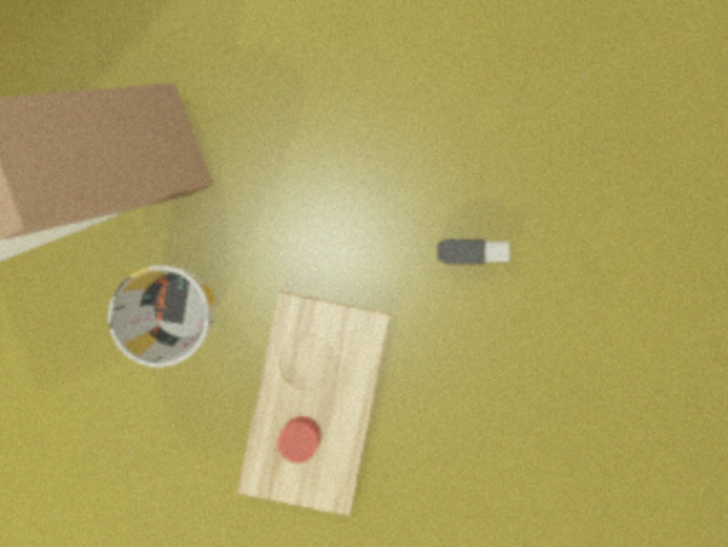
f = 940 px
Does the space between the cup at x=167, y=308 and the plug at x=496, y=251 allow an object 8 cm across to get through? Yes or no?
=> Yes.
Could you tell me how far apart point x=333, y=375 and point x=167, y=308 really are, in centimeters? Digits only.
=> 11
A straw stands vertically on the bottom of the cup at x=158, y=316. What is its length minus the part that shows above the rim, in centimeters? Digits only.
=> 6
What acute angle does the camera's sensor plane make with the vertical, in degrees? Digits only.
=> 85
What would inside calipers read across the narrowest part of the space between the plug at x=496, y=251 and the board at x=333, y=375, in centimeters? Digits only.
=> 5
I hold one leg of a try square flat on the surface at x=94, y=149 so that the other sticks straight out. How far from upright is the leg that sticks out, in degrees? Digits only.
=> 61
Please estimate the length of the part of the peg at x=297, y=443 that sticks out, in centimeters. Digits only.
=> 2
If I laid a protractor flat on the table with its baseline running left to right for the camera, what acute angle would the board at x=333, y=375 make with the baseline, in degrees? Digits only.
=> 78
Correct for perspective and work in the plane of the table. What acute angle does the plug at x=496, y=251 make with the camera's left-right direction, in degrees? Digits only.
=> 0
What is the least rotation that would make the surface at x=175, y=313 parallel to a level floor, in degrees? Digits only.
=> 0
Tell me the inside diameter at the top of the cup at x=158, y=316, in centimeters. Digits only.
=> 5
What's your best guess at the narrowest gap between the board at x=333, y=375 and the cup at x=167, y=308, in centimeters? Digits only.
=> 4
